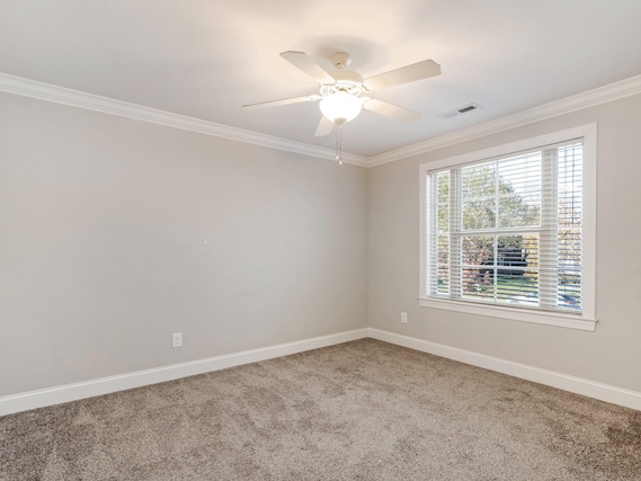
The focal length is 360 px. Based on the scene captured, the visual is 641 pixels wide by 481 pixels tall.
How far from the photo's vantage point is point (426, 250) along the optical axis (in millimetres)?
4182

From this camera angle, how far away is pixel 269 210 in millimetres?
3962

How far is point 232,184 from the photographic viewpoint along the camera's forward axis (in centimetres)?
369

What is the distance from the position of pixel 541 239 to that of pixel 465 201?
2.88 feet

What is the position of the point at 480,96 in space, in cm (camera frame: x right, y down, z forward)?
(129, -116, 292)

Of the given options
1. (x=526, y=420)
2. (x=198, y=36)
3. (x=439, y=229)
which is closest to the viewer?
(x=198, y=36)

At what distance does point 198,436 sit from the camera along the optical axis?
7.52 ft

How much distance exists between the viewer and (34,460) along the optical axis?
2.03m

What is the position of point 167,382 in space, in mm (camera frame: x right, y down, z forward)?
(-1368, 1267, 3206)

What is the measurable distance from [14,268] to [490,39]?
3565 mm

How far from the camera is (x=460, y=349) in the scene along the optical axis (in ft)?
12.5

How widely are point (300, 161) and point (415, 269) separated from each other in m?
1.87

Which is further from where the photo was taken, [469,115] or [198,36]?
[469,115]

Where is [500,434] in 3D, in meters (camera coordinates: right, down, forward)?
(1.16, 1.24, 2.32)

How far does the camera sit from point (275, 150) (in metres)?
4.02

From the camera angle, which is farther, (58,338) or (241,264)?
(241,264)

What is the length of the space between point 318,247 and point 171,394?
2217 mm

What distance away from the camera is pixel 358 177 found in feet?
15.8

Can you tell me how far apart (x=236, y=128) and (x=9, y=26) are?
187 cm

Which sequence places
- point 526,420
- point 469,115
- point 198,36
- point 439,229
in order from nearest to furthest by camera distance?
1. point 198,36
2. point 526,420
3. point 469,115
4. point 439,229

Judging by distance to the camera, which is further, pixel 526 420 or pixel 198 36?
pixel 526 420

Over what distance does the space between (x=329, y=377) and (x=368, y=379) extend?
0.36 metres

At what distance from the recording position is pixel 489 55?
2314 millimetres
